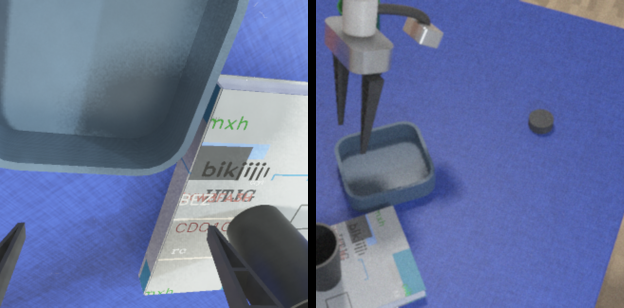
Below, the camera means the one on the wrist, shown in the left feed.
### The book near (262, 164) sits on which side of the fingers, left or right?
Looks like right.

### To aim at the cup near (288, 261), where should the TCP go, across and up or down? A rough figure will do.
Shift it 11 centimeters right and 7 centimeters down.

### How far away along the pointing direction is the book near (262, 164) from the gripper fingertips? A rough figure will do.
Roughly 11 centimeters.

